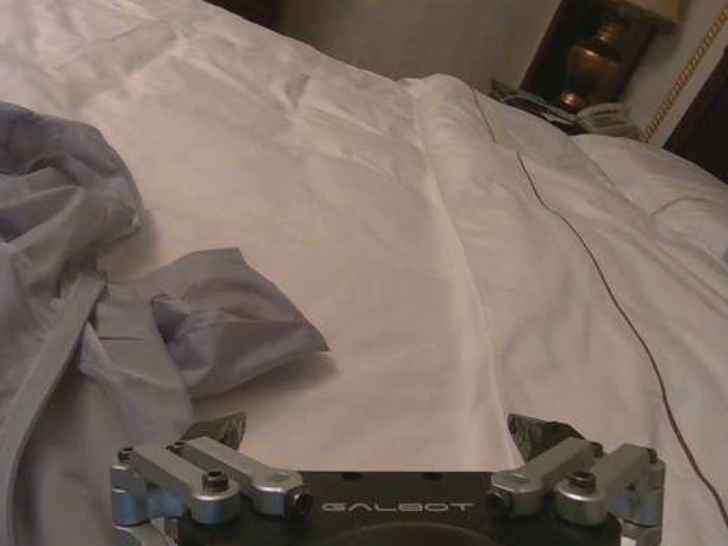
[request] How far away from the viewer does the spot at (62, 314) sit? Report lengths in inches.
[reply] Looks like 14.9 in.
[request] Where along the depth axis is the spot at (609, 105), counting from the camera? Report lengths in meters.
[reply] The camera is 2.204 m from the spot at (609, 105).
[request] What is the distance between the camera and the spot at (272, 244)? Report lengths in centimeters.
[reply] 61.9 cm, roughly.
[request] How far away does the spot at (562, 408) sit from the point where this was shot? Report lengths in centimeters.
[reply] Close to 49.3 cm.
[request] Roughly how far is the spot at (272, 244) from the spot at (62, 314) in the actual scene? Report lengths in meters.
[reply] Roughly 0.270 m in a straight line.
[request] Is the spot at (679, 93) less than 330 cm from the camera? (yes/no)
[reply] Yes.
